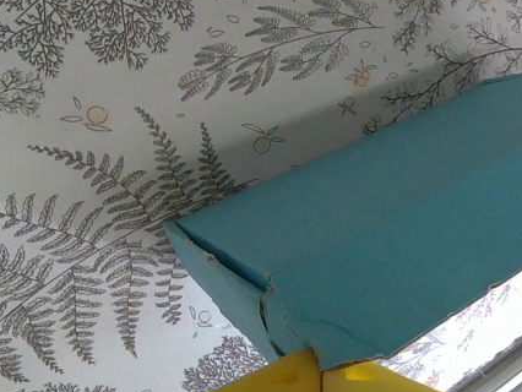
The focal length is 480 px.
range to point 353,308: 10 centimetres
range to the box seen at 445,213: 11 centimetres
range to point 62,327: 21 centimetres
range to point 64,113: 20 centimetres
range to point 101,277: 22 centimetres
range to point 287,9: 22 centimetres
